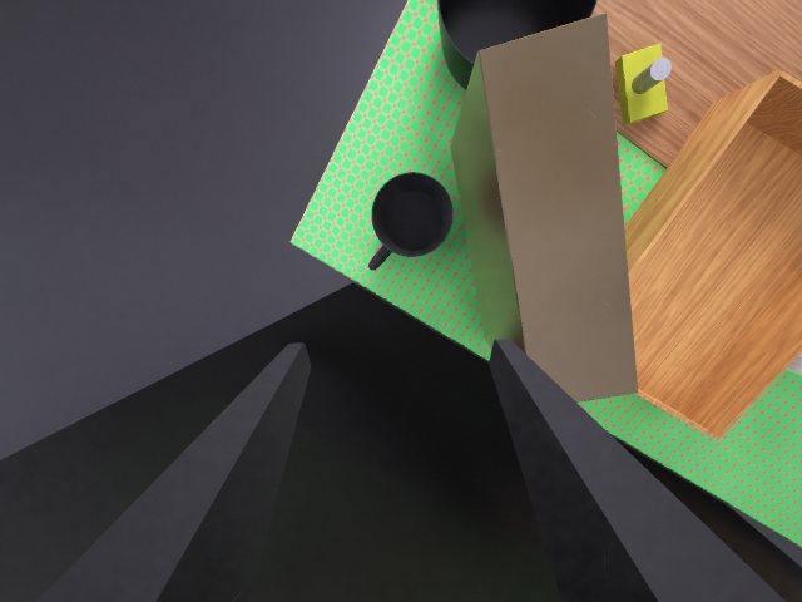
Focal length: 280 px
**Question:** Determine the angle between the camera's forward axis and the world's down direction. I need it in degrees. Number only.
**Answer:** 11

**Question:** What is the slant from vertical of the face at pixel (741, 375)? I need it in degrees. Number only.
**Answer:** 0

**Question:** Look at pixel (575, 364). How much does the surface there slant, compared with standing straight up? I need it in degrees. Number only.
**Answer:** 90

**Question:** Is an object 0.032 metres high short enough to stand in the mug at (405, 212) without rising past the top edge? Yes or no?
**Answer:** Yes.

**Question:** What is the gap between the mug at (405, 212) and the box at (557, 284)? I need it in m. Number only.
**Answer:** 0.019

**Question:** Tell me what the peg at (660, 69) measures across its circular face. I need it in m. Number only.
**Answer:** 0.019

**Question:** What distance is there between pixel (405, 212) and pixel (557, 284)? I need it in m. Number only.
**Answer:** 0.199

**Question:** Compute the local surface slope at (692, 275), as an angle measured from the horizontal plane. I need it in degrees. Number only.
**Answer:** 0

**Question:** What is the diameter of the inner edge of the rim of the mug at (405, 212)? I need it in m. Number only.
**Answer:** 0.079

